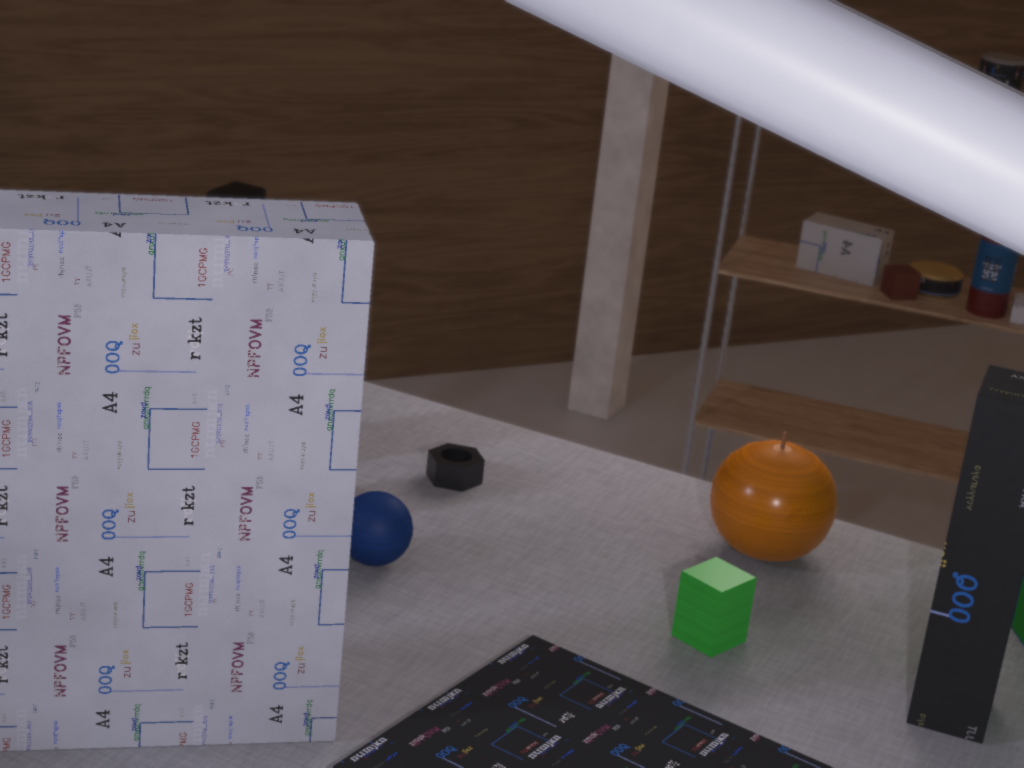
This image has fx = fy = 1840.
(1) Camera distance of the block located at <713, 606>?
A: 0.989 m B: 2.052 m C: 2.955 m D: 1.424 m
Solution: A
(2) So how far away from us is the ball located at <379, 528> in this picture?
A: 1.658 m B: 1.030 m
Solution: B
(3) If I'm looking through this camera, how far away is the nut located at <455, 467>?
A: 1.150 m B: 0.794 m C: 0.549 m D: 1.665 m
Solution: A
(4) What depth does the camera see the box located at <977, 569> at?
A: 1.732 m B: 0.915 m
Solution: B
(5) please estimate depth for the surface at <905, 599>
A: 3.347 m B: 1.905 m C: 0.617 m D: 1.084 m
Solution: D
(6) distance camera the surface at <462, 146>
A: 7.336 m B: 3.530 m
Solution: B
